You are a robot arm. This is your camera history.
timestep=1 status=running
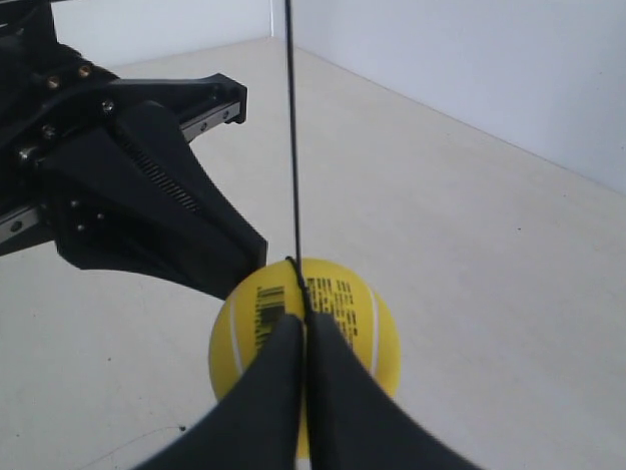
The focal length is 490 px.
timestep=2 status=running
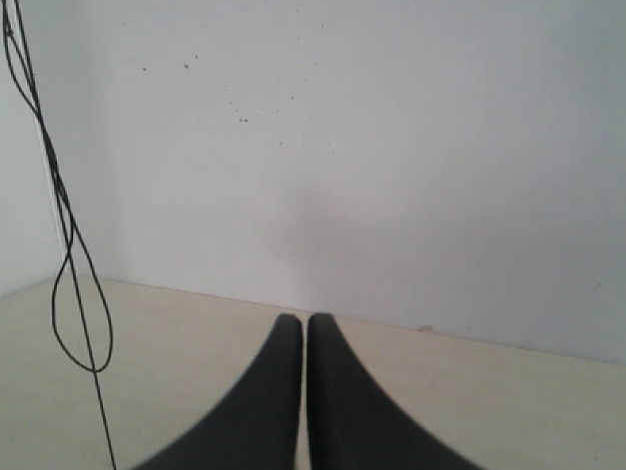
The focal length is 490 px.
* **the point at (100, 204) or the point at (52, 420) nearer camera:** point at (52, 420)
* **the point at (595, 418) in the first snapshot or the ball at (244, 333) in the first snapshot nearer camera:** ball at (244, 333) in the first snapshot
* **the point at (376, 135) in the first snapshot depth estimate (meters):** 0.626
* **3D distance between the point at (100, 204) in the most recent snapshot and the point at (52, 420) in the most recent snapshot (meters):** 0.461
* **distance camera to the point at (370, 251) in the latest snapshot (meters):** 0.720
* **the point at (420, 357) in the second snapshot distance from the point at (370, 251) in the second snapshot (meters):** 0.162
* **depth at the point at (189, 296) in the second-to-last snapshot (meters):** 0.397
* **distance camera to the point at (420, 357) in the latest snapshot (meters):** 0.651
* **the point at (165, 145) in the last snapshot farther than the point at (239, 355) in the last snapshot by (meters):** 0.135
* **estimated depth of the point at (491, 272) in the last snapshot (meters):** 0.652
